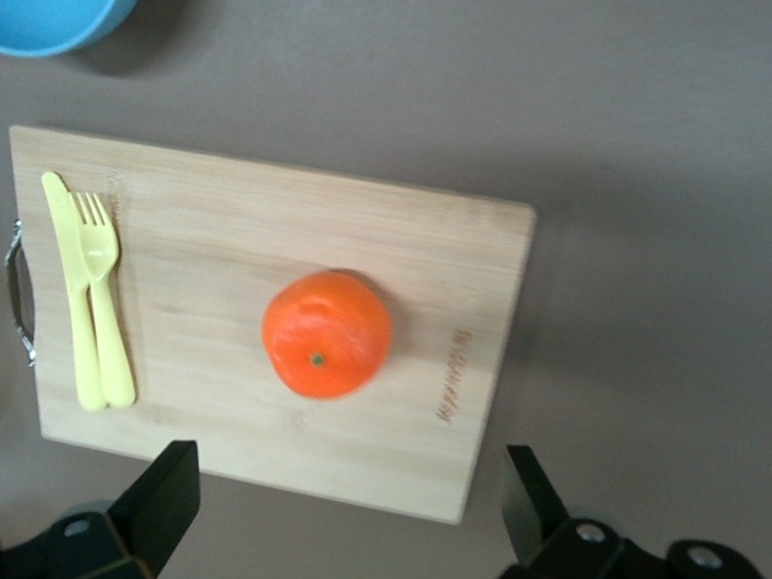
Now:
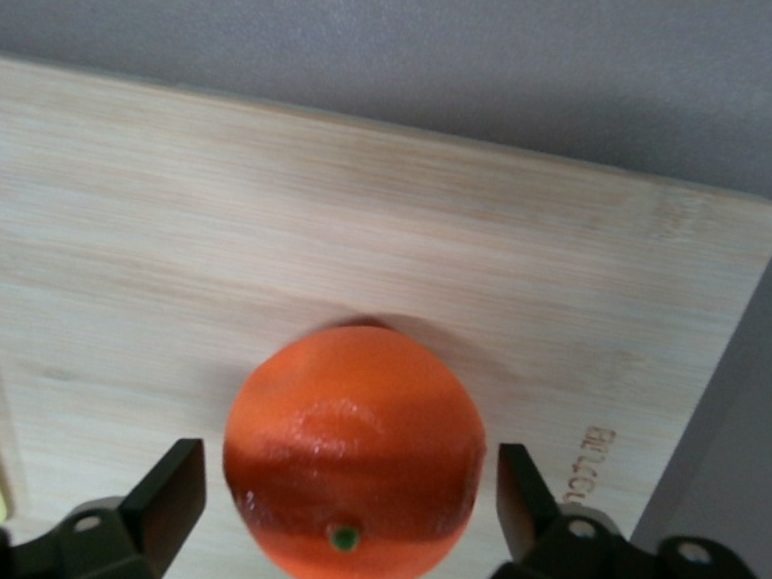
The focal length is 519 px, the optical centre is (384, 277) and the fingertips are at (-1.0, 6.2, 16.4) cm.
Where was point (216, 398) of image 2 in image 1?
[255, 319]
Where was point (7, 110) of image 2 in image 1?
[158, 171]
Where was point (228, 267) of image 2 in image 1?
[262, 246]
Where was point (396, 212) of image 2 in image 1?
[345, 215]
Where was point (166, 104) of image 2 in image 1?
[233, 166]
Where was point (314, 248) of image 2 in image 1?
[305, 235]
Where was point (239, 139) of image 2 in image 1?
[268, 182]
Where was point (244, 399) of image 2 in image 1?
[270, 308]
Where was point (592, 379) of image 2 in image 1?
[452, 301]
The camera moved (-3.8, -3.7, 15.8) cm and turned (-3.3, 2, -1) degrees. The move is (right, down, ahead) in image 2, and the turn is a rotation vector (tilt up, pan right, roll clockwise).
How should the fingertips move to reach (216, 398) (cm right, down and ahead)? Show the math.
Same point in image 1: (255, 319)
Lens distortion: small
Without the rotation = (255, 319) rotated by (3.3, -2, 1) degrees = (236, 287)
Disparity in y = 287 - 398 = -111 px
Pixels from centre = 287 - 277 = 10 px
Depth = (focal length · move down - pixels from centre · move ahead) / disparity = (519 · (-3.7) - 10 · 15.8) / (-111) = (-1920.3 - 158) / (-111) = -2078.3 / (-111) = 18.7 cm
Right of the camera = (x - centre x) · depth / focal length = (216 - 384) · 18.7 / 519 = -6.1 cm
Down from the camera = (y - centre y) · depth / focal length = (398 - 277) · 18.7 / 519 = 4.4 cm
Offset = (right, down, depth) - fingertips = (-6.1, 4.4, 18.7) - (-1.0, 6.2, 16.4) = (-5.1, -1.8, 2.3) cm
Between the fingers? no
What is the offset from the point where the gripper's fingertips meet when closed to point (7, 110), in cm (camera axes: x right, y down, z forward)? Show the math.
Same point in image 1: (158, 171)
Lens distortion: small
Without the rotation = (158, 171) rotated by (3.3, -2, 1) degrees = (135, 133)
Disparity in x = 135 - 7 = 128 px
Pixels from centre = 135 - 384 = -249 px
Depth = (focal length · move right - pixels from centre · move ahead) / disparity = (519 · (-3.8) - (-249) · 15.8) / 128 = (-1972.2 - (-3934.2)) / 128 = 1962 / 128 = 15.3 cm
Right of the camera ≈ -11.3 cm
Down from the camera ≈ -5.0 cm
Offset = (right, down, depth) - fingertips = (-11.3, -5.0, 15.3) - (-1.0, 6.2, 16.4) = (-10.3, -11.2, -1.1) cm
Between the fingers? no
